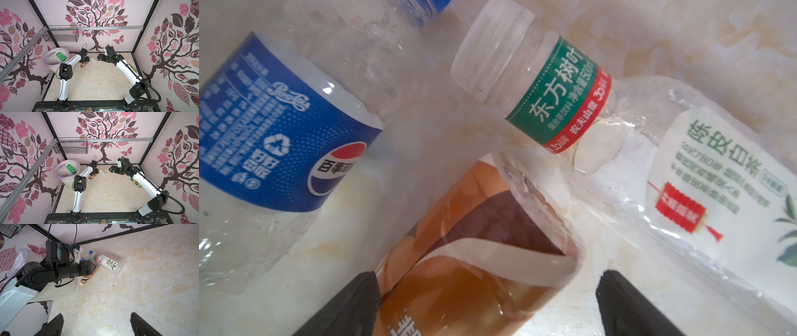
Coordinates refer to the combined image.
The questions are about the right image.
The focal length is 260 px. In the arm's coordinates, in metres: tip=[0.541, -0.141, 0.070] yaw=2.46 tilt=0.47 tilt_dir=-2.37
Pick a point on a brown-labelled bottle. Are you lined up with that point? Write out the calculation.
Brown-labelled bottle: pixel (472, 261)
Where the gripper would land: (484, 290)
Offset right in the picture: about -0.004 m
Offset up in the picture: about 0.012 m
Picture right, in the arm's axes = (cos(yaw), sin(yaw)) = (cos(2.46), sin(2.46)) = (-0.777, 0.630)
Picture up, in the arm's axes = (-sin(yaw), cos(yaw)) = (-0.630, -0.777)
Move = offset right * picture right + offset up * picture up = -0.004 * (-0.777, 0.630) + 0.012 * (-0.630, -0.777) = (-0.004, -0.012) m
Target = tip + move = (0.541, -0.141) + (-0.004, -0.012) = (0.537, -0.153) m
Length of the move = sqrt((-0.004)^2 + (-0.012)^2) = 0.013 m
Lined up (within 0.02 m)? 0.013 < 0.02, so yes
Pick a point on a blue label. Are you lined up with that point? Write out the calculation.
Blue label: pixel (269, 142)
Where the gripper would land: (484, 290)
Offset right in the picture: about -0.072 m
Offset up in the picture: about 0.050 m
Picture right, in the arm's axes = (cos(yaw), sin(yaw)) = (cos(2.46), sin(2.46)) = (-0.777, 0.630)
Picture up, in the arm's axes = (-sin(yaw), cos(yaw)) = (-0.630, -0.777)
Move = offset right * picture right + offset up * picture up = -0.072 * (-0.777, 0.630) + 0.050 * (-0.630, -0.777) = (0.024, -0.084) m
Target = tip + move = (0.541, -0.141) + (0.024, -0.084) = (0.565, -0.225) m
Length of the move = sqrt(0.024^2 + (-0.084)^2) = 0.087 m
Lined up (within 0.02 m)? 0.087 >= 0.02, so no
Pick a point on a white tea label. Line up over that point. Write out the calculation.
White tea label: pixel (718, 208)
Where the gripper would land: (484, 290)
Offset right in the picture: about 0.085 m
Offset up in the picture: about 0.027 m
Picture right, in the arm's axes = (cos(yaw), sin(yaw)) = (cos(2.46), sin(2.46)) = (-0.777, 0.630)
Picture up, in the arm's axes = (-sin(yaw), cos(yaw)) = (-0.630, -0.777)
Move = offset right * picture right + offset up * picture up = 0.085 * (-0.777, 0.630) + 0.027 * (-0.630, -0.777) = (-0.083, 0.033) m
Target = tip + move = (0.541, -0.141) + (-0.083, 0.033) = (0.458, -0.108) m
Length of the move = sqrt((-0.083)^2 + 0.033^2) = 0.089 m
Lined up already (within 0.02 m)? 0.089 >= 0.02, so no
